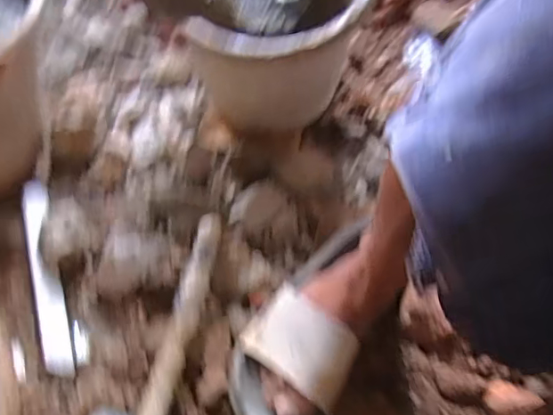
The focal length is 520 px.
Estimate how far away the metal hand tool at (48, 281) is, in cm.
59.8
